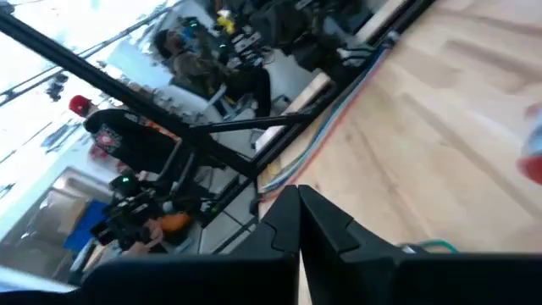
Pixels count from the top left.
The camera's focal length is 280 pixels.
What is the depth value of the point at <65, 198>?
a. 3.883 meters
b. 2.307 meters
a
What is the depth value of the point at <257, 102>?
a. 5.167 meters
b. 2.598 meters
b
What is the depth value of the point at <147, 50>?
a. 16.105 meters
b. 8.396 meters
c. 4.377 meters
c
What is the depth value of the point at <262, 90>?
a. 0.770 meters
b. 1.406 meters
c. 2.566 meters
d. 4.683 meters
c
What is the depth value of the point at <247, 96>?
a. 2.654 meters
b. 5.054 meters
a
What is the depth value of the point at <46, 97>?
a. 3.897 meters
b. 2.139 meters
a
